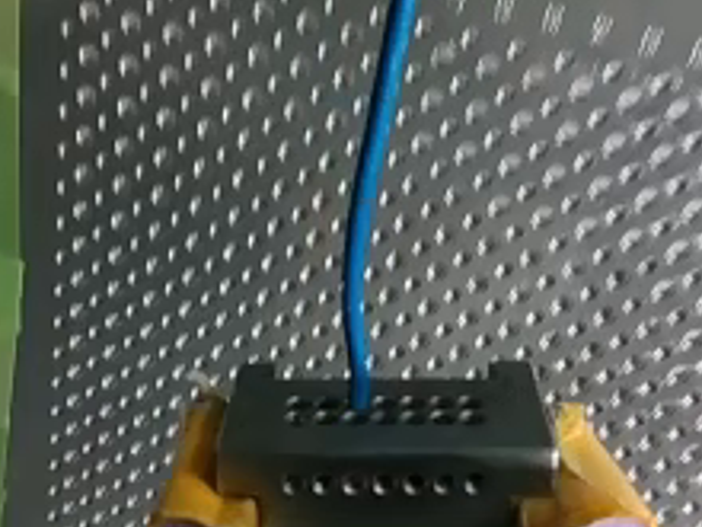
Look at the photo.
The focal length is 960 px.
1. How far does point column 167, row 75 lie from the point of view of this shot (centimeters)?
45 cm
2. So is point column 113, row 14 further from the camera than 26 cm, would you say? Answer yes or no.
yes
3. Find the depth of point column 298, row 75. Measure in centimeters.
43 cm
4. Checking: how far is point column 521, row 225 from my camera right now (centimeters)?
43 cm
5. What depth does the camera see point column 285, row 145 at (centimeters)?
45 cm
6. Guess how far point column 537, row 20 is from the lens. Measure in centimeters.
40 cm
7. Estimate depth: point column 71, row 445. Measure in centimeters.
56 cm
